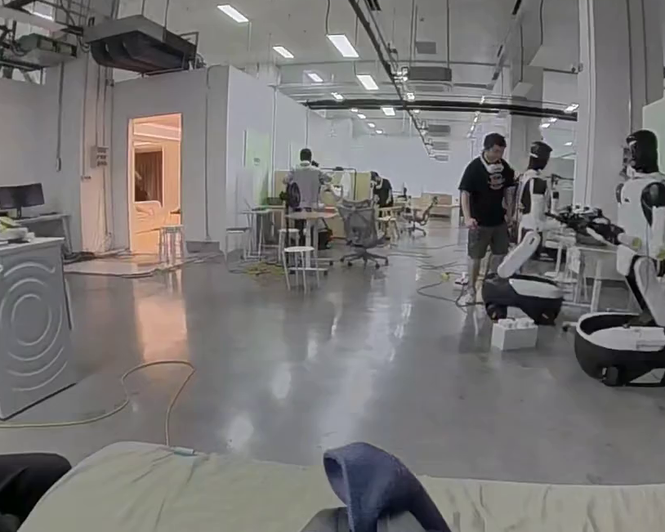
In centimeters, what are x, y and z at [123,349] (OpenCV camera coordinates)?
(-155.1, 58.8, 319.8)

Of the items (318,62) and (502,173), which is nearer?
(502,173)

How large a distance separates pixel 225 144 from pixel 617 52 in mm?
5476

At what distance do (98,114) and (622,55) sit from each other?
24.527 ft

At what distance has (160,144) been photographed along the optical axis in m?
6.974

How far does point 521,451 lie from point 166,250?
570.1cm

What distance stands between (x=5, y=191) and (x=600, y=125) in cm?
794.7

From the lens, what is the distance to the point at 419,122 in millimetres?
6827

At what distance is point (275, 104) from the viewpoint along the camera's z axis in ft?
24.019

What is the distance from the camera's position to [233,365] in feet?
9.579

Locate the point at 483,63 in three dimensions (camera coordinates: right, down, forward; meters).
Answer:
(2.334, -3.274, 6.754)

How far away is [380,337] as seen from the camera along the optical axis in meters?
3.474

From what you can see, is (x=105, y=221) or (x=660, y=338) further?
(x=105, y=221)

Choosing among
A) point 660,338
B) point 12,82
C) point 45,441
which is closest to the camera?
point 45,441

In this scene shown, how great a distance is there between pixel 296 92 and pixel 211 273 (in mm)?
3508

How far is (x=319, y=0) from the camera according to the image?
6.422 meters

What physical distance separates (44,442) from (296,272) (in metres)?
4.009

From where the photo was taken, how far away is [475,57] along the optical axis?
675.2 cm

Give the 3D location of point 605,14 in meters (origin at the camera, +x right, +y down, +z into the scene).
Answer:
(3.357, -3.288, 4.698)

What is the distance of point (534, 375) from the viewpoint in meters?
2.685

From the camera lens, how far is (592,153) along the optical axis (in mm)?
4934

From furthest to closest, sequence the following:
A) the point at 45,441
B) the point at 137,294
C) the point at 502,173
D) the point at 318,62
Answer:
the point at 318,62
the point at 137,294
the point at 502,173
the point at 45,441

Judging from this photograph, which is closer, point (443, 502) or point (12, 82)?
point (443, 502)
